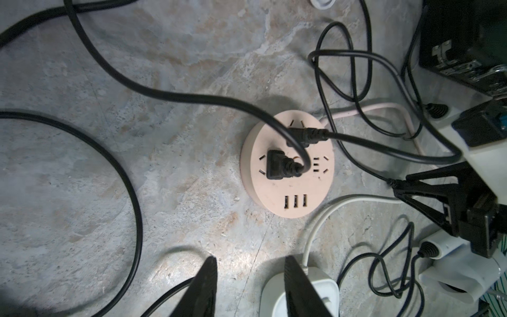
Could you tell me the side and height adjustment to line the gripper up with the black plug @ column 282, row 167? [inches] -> 1.1 in right and 0.5 in up.
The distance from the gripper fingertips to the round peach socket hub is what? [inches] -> 4.2 in.
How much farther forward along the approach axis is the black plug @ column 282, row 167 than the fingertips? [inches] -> 2.9 in.
